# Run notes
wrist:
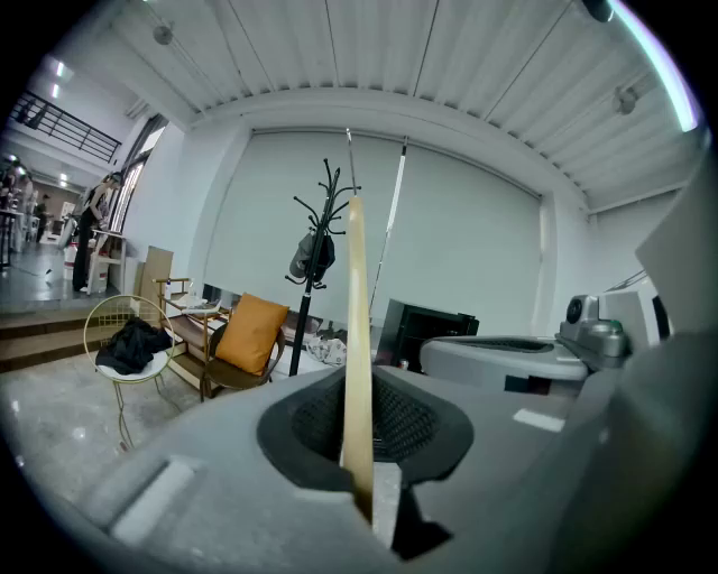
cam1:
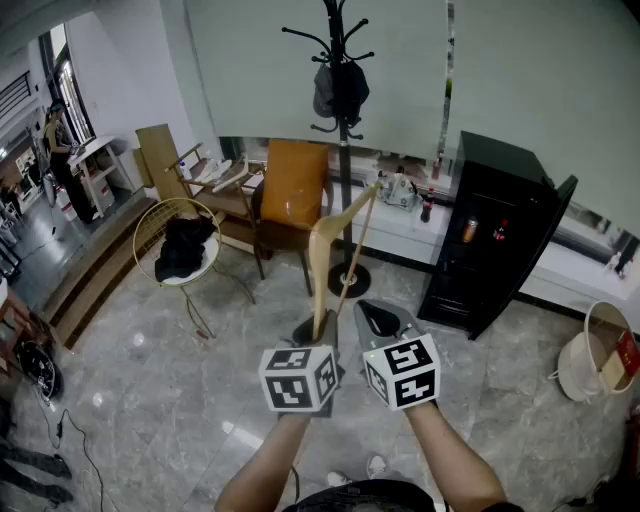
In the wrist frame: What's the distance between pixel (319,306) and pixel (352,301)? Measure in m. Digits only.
1.30
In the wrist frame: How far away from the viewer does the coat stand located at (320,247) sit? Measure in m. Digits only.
0.91
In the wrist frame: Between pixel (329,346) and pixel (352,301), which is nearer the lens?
pixel (352,301)
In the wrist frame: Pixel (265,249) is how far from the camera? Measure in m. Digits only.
1.38
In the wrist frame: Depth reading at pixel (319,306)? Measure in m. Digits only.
1.36
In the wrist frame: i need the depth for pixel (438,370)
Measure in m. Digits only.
0.10
